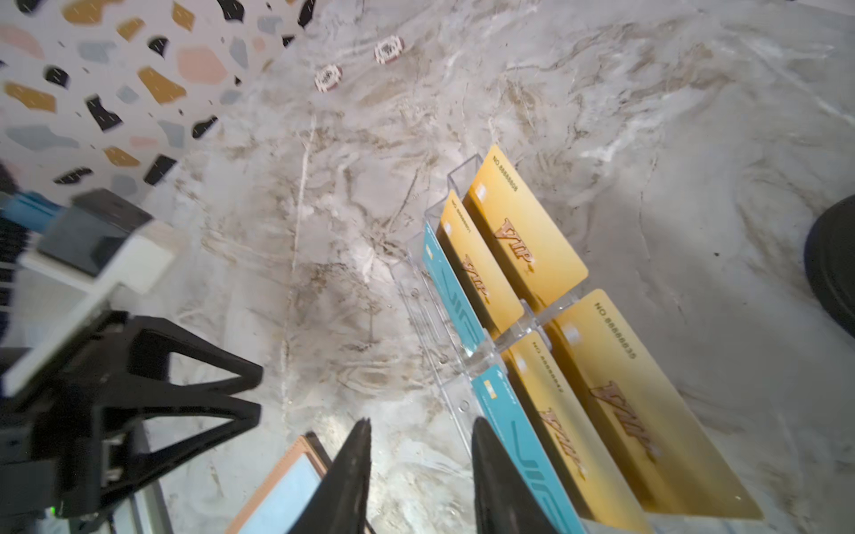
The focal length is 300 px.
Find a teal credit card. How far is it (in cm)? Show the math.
Pixel: (449, 290)
Opposite edges: (424, 235), (477, 346)
Apparent span = √((477 − 424)² + (346 − 235)²) = 123 px
Real span ≈ 8.4 cm
Depth = focal length × real span / apparent span = 300 × 8.4 / 123 = 20.5 cm
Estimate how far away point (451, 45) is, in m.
0.36
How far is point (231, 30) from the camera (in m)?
0.46
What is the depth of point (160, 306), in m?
0.37
